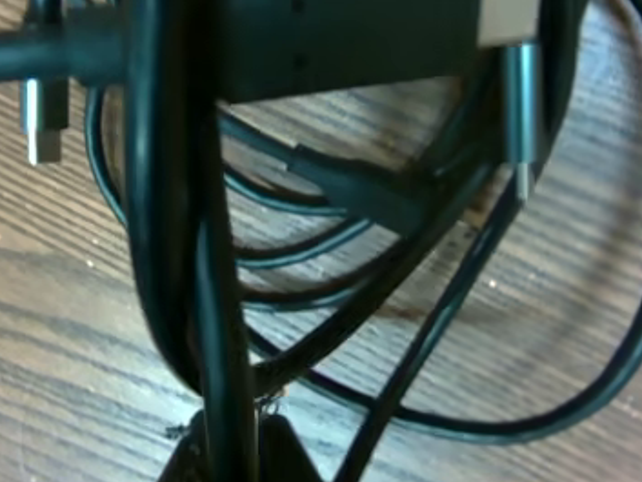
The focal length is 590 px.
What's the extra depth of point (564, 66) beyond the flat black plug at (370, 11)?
About 38 mm.
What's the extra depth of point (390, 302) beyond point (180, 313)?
About 87 mm.
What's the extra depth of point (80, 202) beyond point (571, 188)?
About 23 mm.
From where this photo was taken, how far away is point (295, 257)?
About 155 mm.
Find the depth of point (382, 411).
About 157 mm.
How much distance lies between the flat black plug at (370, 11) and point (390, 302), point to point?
About 93 mm.
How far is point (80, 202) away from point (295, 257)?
About 65 mm.
